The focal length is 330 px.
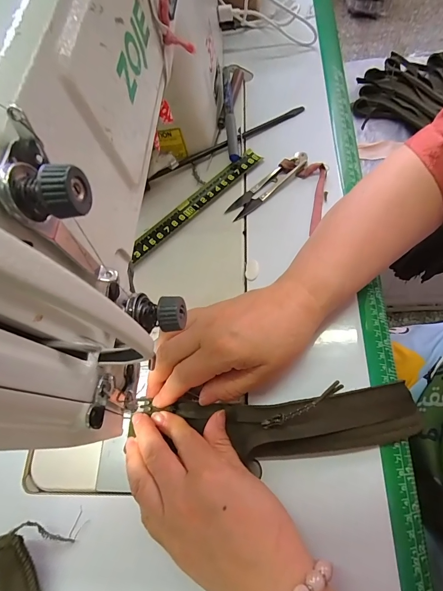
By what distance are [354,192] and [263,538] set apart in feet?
0.893

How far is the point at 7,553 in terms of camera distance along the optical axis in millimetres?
232

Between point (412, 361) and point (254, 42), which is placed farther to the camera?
point (254, 42)

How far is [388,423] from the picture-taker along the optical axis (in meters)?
0.236

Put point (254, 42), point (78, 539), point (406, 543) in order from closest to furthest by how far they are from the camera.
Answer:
point (406, 543)
point (78, 539)
point (254, 42)

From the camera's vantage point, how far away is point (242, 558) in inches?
6.95

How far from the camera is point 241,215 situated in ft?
1.118

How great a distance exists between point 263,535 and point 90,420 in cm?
12.5

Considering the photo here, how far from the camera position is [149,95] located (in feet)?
0.644

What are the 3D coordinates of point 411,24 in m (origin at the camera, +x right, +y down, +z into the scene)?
(0.916, -1.291, 1.578)

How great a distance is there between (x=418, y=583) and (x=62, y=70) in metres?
0.347

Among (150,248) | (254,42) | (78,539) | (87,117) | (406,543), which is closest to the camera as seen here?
(87,117)

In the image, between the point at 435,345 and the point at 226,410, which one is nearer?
the point at 226,410

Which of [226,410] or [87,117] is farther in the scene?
[226,410]

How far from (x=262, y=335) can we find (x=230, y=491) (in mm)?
99

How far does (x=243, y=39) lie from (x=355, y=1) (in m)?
1.730

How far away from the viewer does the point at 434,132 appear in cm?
27.0

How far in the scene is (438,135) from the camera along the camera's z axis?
10.43 inches

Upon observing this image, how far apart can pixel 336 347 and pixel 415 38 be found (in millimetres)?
1915

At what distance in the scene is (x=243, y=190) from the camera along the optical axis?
0.353m

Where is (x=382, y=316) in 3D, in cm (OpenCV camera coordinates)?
(14.8, 2.0, 29.0)

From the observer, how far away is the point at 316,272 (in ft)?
0.817

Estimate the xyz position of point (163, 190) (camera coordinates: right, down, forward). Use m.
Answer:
(-0.062, -0.115, 0.375)
